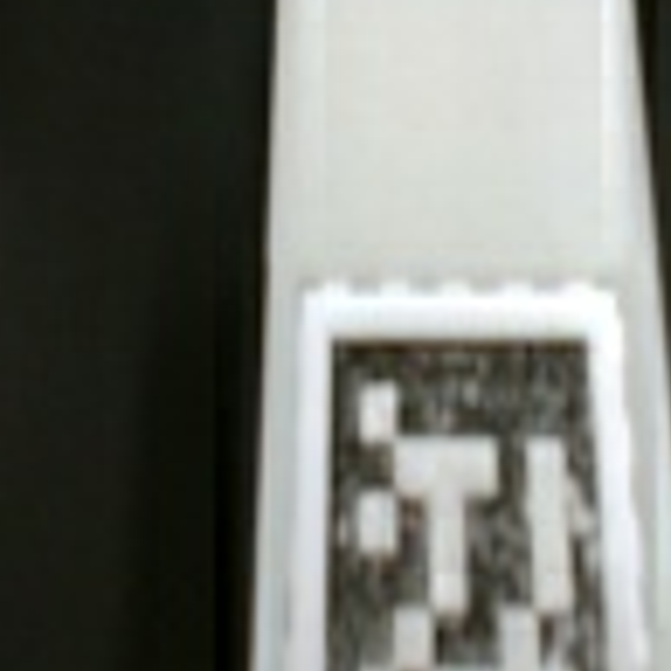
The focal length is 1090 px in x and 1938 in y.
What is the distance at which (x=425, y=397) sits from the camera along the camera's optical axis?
7.7cm

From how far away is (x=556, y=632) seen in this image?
0.071 m

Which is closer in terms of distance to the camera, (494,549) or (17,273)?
(494,549)

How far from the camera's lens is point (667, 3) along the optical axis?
4.95 inches

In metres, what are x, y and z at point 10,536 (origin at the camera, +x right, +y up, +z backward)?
(-0.032, -0.011, -0.109)

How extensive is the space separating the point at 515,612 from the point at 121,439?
0.052 metres

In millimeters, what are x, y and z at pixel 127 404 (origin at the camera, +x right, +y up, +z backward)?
(-21, -4, -113)

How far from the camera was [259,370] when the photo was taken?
11.3 cm

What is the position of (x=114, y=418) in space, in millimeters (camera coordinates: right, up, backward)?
(-22, -5, -112)

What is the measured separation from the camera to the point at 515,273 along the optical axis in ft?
0.259

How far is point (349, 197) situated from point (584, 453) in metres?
0.020

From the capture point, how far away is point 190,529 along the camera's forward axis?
10.9cm

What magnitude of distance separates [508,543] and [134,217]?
59 millimetres

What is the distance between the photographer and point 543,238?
0.078m

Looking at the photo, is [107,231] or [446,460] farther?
[107,231]

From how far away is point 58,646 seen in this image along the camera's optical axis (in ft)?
0.347

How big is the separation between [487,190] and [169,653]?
0.043 m

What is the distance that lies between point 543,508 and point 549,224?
12 mm

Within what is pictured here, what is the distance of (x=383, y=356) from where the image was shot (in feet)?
0.252

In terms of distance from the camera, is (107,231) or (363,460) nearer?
(363,460)
